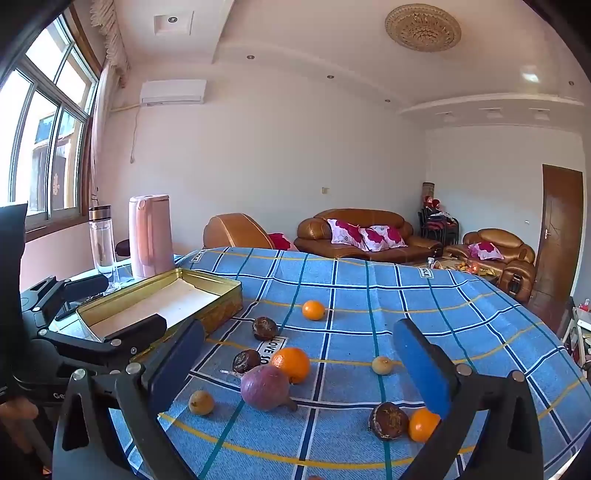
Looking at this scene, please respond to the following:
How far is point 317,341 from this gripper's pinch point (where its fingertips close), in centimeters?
22.6

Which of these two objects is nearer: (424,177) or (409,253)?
(409,253)

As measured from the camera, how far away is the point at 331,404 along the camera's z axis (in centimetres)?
20.9

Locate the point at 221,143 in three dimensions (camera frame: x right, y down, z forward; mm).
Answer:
(-901, -1299, 2317)

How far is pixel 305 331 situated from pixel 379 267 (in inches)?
10.49

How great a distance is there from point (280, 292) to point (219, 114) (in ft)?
8.545

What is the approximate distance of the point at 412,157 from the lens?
3.718 m

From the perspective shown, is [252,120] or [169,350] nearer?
[169,350]

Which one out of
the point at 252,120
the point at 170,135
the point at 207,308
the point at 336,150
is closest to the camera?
the point at 207,308

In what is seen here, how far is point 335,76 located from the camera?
8.075 ft

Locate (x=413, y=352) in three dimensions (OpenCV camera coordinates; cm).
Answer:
(5.1, 4.3, 8.4)

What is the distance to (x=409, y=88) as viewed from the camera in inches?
97.32

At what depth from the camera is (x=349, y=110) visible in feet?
9.661

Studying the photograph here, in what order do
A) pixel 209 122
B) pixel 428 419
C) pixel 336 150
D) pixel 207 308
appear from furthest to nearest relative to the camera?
pixel 336 150 → pixel 209 122 → pixel 207 308 → pixel 428 419

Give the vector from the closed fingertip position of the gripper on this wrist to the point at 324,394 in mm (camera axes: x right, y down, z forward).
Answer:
(30, 125, 95)

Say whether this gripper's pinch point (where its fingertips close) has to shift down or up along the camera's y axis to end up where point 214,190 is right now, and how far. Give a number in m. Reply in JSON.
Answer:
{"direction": "up", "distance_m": 0.776}

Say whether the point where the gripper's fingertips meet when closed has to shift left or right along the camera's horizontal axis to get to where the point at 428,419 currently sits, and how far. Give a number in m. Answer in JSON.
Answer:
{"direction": "right", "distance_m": 0.121}

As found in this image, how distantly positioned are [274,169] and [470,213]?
3429 mm

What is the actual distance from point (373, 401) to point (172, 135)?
281.6 centimetres

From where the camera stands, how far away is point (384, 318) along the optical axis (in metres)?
0.383

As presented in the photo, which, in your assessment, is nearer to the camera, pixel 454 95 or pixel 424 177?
pixel 454 95

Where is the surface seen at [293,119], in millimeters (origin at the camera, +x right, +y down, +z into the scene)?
(-57, -1776, 2624)

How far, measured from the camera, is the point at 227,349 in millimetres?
298

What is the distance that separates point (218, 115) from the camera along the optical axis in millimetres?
2202

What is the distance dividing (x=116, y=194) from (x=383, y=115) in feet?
13.752

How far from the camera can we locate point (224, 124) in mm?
2272

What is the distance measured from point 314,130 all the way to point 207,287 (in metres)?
2.960
